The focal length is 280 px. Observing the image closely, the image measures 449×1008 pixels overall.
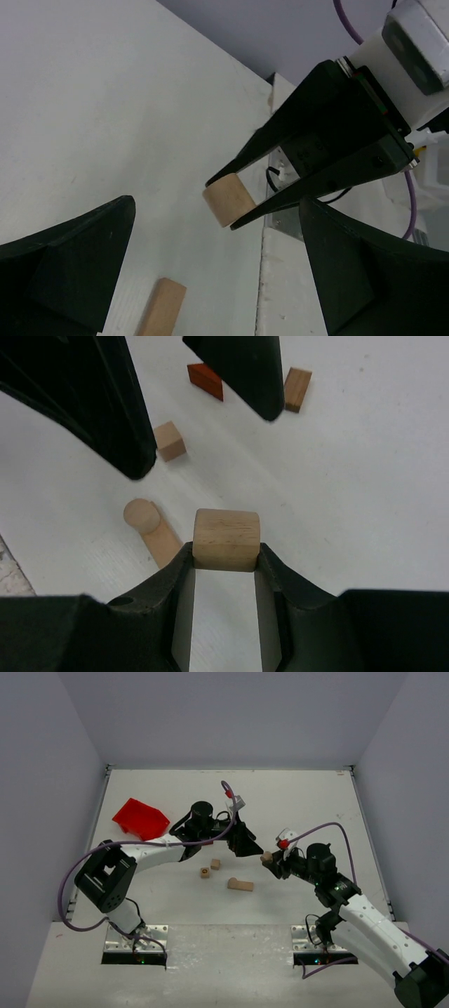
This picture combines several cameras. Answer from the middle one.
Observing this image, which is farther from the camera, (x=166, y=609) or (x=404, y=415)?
(x=404, y=415)

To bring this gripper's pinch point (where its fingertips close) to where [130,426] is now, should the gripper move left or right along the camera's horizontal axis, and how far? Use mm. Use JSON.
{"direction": "left", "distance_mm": 28}

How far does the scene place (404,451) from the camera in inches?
12.99

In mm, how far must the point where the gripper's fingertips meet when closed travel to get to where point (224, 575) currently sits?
147

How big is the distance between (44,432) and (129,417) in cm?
35.2

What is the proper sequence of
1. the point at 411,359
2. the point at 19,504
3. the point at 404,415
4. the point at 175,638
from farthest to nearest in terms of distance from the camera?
the point at 411,359, the point at 404,415, the point at 19,504, the point at 175,638

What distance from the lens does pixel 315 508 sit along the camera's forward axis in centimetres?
30.8

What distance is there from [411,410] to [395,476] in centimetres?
10.3

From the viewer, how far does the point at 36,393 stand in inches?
3.30

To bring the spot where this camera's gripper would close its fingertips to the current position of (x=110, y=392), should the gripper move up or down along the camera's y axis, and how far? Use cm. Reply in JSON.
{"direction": "up", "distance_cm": 5.0}

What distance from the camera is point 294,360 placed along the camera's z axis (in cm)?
38.5

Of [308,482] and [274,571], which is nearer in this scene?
[274,571]

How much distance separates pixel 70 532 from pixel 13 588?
0.246 ft

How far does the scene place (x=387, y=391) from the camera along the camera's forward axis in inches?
14.25

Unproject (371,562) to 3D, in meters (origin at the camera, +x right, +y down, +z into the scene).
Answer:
(0.148, 0.057, 0.286)

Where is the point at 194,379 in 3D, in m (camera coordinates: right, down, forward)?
(-0.047, -0.171, 0.363)

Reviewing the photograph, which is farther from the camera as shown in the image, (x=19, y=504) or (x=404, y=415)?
(x=404, y=415)

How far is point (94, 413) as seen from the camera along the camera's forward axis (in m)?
0.082

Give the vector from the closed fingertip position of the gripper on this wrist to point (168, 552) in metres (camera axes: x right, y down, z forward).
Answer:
(-0.061, 0.027, 0.130)

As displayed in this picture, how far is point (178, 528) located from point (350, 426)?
24.5cm

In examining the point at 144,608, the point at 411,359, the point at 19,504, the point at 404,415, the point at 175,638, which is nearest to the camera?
the point at 144,608

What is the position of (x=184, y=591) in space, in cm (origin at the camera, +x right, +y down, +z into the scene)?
(-1.7, 3.2, 10.5)

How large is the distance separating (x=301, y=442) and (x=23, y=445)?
13.80 inches

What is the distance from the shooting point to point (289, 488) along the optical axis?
318 mm

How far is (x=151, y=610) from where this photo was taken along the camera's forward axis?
6.3 centimetres

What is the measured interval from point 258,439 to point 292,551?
14.3 centimetres

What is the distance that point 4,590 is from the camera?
0.916 feet
